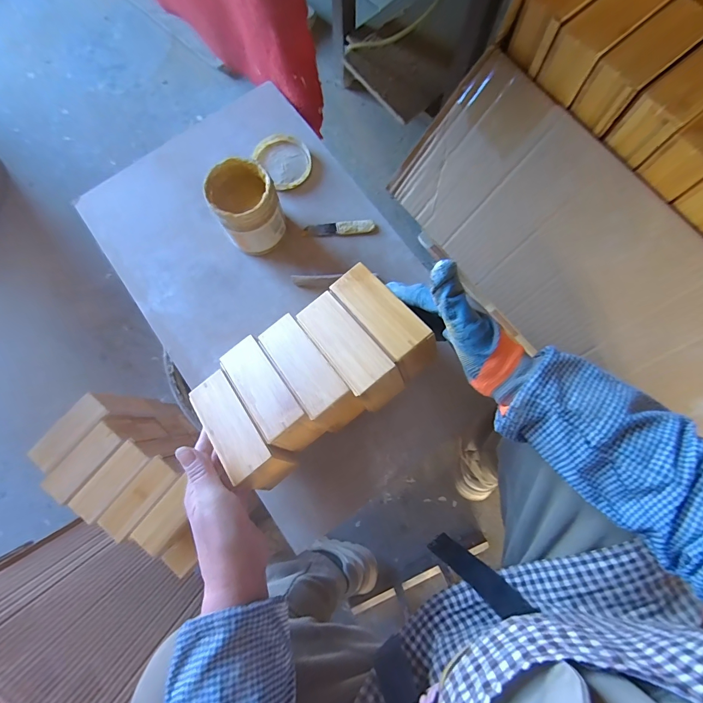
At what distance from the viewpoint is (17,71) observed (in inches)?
45.57

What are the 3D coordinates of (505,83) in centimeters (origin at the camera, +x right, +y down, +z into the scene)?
(18.2, -31.6, 43.4)

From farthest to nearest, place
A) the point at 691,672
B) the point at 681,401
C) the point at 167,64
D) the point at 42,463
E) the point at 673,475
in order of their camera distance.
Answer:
1. the point at 167,64
2. the point at 42,463
3. the point at 681,401
4. the point at 673,475
5. the point at 691,672

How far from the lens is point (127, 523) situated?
54.1cm

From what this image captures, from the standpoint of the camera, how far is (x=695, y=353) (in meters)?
0.419

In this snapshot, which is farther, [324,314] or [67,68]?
[67,68]

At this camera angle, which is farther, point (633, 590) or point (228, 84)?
point (228, 84)

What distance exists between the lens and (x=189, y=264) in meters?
0.529

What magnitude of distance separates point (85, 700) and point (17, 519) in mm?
551

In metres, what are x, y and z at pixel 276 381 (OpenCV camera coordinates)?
(-0.081, 0.032, 0.396)

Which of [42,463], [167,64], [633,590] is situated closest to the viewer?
[633,590]

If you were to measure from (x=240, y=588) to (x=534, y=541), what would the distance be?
1.033 feet

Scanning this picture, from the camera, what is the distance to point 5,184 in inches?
39.97

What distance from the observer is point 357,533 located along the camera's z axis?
82.3cm

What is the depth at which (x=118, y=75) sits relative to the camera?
1.061m

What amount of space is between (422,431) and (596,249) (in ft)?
0.994

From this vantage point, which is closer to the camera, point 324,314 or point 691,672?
point 691,672

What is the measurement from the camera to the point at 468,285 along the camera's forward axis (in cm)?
54.3

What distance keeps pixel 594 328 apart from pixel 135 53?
4.601 feet

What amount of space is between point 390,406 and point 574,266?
28.6cm

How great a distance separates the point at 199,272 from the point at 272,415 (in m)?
0.265

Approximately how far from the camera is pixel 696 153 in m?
0.350

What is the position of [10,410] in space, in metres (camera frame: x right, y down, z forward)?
(-0.853, 0.147, 0.918)
